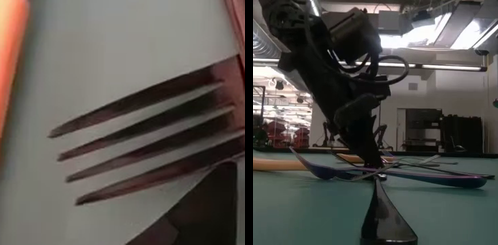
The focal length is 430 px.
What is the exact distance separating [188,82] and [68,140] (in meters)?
0.035

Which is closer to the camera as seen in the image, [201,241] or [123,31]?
[201,241]

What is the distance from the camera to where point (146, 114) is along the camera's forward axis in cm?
11.6

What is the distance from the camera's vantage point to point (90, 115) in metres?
0.120

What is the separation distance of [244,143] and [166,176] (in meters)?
0.022

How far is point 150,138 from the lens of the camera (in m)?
0.114

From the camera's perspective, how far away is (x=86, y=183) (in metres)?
0.117

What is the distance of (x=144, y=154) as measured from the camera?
4.46 inches

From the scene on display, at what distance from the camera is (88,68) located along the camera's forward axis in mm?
124

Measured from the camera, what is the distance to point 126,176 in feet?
0.376

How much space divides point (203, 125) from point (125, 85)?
0.025 metres

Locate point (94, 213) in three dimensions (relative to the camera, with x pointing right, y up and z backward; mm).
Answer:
(-6, -23, -115)

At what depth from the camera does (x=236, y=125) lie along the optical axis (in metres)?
0.108

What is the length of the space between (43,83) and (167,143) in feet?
0.127

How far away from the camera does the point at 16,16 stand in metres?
0.123

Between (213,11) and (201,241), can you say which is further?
(213,11)

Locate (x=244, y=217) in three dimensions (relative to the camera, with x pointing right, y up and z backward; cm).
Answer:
(3.0, -2.4, -10.5)

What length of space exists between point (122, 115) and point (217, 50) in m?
0.031

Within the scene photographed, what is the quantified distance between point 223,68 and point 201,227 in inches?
2.17

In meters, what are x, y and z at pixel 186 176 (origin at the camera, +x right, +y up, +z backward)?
(0.016, -0.014, -0.110)
